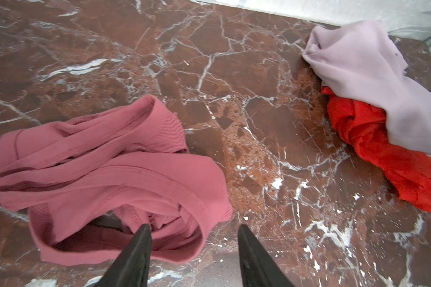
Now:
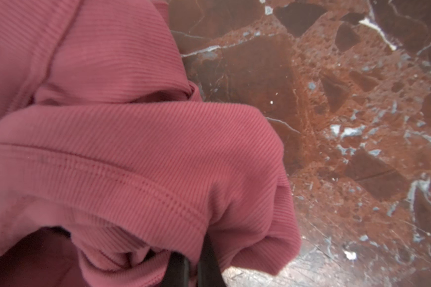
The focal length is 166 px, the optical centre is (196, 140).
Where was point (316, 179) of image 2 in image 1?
[232, 187]
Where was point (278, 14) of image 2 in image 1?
[216, 119]
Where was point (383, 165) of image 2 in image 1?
[254, 181]
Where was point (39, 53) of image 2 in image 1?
[148, 135]
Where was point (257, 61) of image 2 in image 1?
[209, 137]
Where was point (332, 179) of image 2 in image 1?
[238, 187]
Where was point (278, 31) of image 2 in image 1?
[217, 126]
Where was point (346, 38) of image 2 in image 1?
[240, 132]
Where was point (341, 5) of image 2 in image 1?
[238, 121]
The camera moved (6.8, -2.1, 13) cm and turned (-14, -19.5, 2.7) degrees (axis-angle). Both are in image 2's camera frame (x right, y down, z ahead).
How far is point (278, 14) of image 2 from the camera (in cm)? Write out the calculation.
Same point in image 1: (216, 119)
Lens distortion: small, but non-square pixels can throw off triangulation
Depth ~ 11.7 cm
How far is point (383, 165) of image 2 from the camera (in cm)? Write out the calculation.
Same point in image 1: (254, 181)
Lens distortion: small
Corrected for the turn = (254, 181) rotated by (14, 19.5, -2.7) degrees = (327, 139)
Shift in x = 327 - 383 = -56 px
Pixels from centre = 327 - 196 = 131 px
Depth = (focal length * move right - pixels from centre * move ahead) / shift = (166 * 6.8 - 131 * 13) / (-56) = (1128.8 - 1703) / (-56) = -574.2 / (-56) = 10.3 cm
